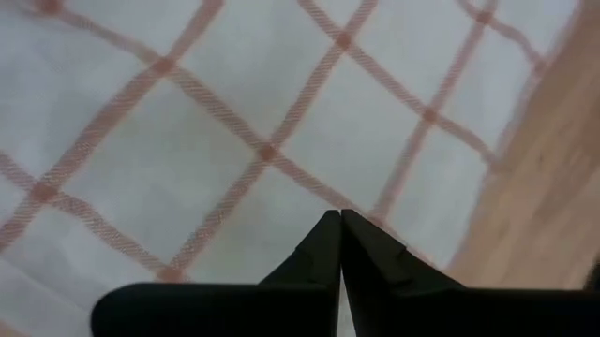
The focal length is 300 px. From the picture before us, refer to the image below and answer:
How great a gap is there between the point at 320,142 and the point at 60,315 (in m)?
0.133

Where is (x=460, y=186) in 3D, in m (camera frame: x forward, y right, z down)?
(0.169, 0.088, 0.009)

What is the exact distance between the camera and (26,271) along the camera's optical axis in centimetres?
12.0

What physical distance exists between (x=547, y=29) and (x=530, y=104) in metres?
0.052

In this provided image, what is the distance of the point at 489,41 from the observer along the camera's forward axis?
181 millimetres

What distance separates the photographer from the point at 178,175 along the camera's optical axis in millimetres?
136

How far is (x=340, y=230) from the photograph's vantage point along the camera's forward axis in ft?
0.278

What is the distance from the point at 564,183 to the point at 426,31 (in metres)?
0.127

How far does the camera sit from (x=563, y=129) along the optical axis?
0.615ft

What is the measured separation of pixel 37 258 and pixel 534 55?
281mm

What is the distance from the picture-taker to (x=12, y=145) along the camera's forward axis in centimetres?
12.2

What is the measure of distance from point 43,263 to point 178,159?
67 millimetres

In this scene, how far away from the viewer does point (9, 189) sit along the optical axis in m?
0.121

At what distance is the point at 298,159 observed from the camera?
0.149 m

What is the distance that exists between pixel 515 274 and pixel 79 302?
219mm

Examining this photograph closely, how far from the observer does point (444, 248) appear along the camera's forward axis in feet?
0.538

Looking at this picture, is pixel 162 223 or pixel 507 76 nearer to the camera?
pixel 162 223

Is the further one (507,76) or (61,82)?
(507,76)

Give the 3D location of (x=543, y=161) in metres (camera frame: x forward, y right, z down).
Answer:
(0.182, 0.146, -0.006)

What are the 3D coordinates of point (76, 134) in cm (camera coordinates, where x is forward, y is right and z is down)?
(12.7, -9.6, -1.6)
